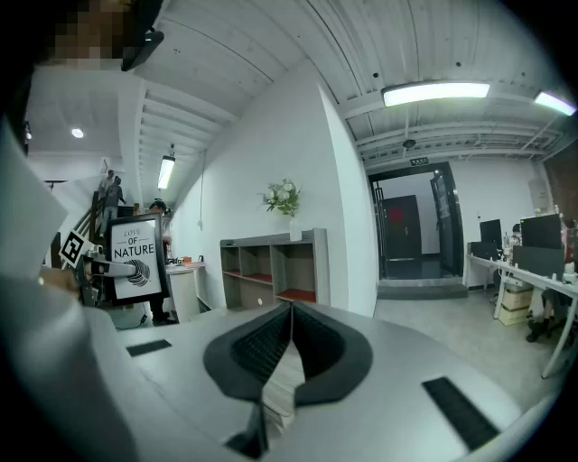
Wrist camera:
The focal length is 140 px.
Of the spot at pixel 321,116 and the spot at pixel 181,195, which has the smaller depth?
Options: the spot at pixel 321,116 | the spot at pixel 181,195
the spot at pixel 321,116
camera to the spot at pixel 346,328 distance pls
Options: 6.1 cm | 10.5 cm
6.1 cm
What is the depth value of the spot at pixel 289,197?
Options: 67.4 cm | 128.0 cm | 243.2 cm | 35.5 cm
67.4 cm
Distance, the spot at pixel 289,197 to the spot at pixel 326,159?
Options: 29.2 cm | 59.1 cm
29.2 cm
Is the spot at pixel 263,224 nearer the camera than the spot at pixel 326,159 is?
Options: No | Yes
No
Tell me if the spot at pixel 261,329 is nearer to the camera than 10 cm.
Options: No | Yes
Yes
